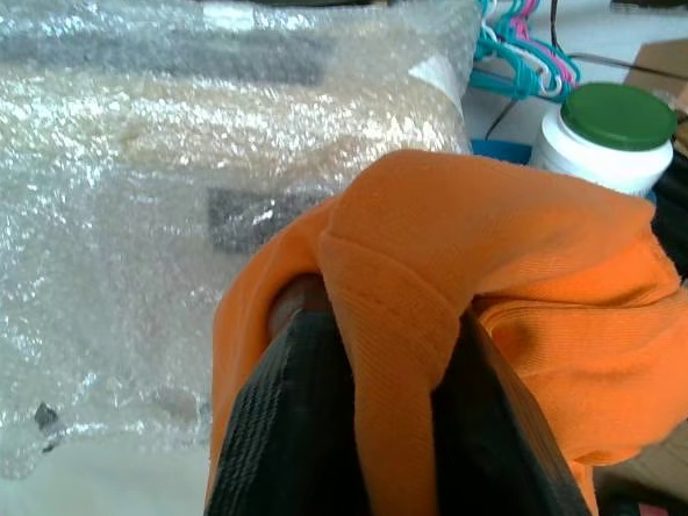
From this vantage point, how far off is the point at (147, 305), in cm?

around 31.1 centimetres

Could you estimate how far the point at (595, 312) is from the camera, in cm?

around 9.7 centimetres

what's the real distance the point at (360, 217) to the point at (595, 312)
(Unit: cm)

around 6.0 centimetres

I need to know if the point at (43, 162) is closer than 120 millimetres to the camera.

no

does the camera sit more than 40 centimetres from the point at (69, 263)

no

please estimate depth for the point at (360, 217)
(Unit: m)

around 0.068 metres

